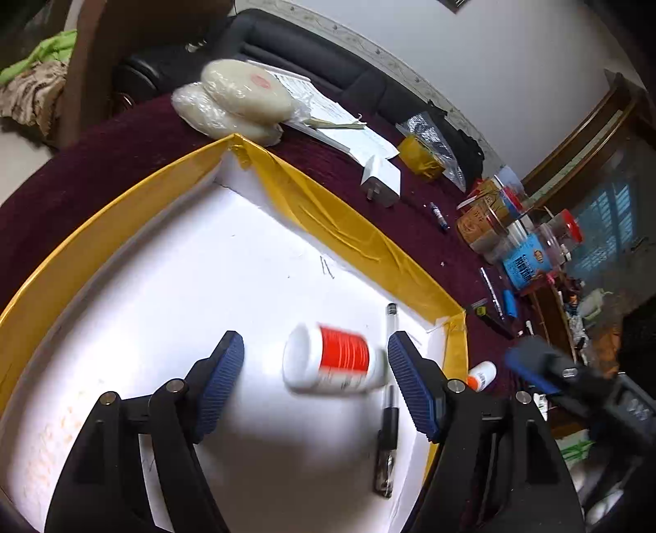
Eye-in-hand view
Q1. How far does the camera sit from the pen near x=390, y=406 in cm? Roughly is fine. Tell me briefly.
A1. Its depth is about 14 cm.

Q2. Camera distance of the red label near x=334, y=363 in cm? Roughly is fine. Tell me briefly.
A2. It's about 11 cm away.

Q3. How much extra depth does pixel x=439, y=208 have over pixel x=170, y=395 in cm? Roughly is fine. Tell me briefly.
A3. The gap is 35 cm.

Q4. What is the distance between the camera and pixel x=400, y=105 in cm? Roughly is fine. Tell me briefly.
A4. About 110 cm from the camera.

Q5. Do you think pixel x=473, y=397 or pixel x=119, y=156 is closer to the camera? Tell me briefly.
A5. Pixel x=473, y=397 sits closer.

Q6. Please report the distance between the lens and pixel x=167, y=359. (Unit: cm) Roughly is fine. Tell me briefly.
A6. I'd say 10 cm.

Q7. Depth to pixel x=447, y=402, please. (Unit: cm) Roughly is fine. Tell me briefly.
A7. Depth: 7 cm.

